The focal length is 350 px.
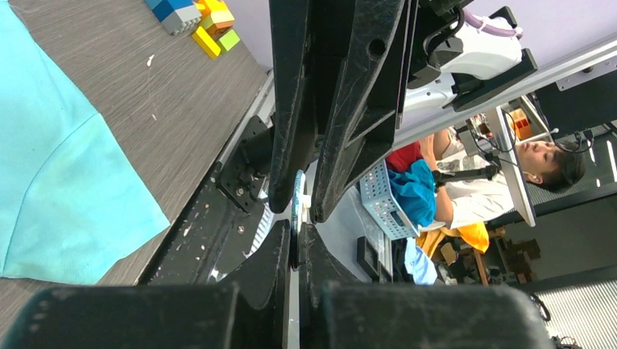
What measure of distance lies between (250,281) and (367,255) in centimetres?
75.1

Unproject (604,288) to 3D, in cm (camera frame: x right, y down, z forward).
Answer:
(324.6, 124.8, 385.1)

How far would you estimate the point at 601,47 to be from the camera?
25.42 inches

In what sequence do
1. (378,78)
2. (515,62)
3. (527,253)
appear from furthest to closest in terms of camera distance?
(527,253) > (515,62) > (378,78)

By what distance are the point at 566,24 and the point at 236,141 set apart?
62.7 centimetres

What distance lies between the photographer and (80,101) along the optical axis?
0.337 m

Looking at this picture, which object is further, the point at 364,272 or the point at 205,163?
the point at 364,272

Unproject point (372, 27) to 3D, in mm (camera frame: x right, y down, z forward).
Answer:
(27, -64, 152)

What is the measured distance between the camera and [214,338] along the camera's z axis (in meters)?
0.031

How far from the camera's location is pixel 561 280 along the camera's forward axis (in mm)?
4095

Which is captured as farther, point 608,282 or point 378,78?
point 608,282

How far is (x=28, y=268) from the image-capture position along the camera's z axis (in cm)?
24.3

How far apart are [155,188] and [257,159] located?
17.8cm

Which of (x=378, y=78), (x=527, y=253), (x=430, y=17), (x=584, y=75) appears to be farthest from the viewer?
(x=527, y=253)

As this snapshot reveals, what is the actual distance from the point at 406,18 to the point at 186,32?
1.566ft

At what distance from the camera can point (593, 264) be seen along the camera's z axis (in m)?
4.005

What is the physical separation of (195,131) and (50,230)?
24.8 cm

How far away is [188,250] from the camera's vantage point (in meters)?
0.392

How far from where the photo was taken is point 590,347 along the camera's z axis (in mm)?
3530

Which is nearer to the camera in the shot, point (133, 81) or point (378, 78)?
point (378, 78)

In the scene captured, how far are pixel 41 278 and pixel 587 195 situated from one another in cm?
488.9

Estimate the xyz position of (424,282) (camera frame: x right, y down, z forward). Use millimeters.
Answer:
(492, 461, 1485)

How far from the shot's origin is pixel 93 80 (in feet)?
1.220
